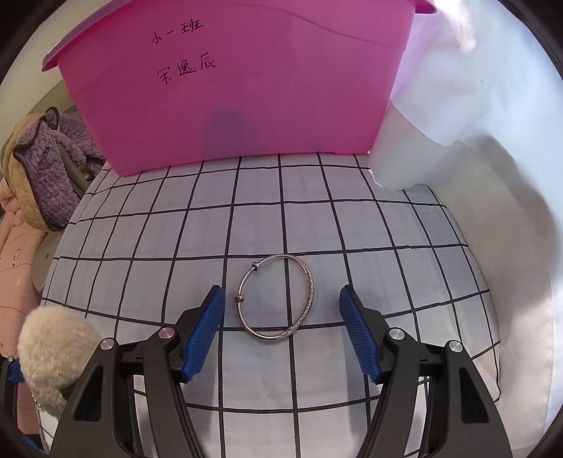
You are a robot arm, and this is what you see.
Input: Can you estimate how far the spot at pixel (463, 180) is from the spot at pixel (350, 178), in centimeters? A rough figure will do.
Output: ~12 cm
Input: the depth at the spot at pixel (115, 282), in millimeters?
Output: ~123 mm
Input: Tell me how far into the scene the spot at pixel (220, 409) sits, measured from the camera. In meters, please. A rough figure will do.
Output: ~0.08 m
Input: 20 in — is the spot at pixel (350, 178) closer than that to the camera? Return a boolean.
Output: true
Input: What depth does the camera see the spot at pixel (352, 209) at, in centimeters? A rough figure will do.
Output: ~16 cm
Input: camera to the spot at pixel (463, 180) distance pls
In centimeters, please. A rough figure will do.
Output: ~14 cm
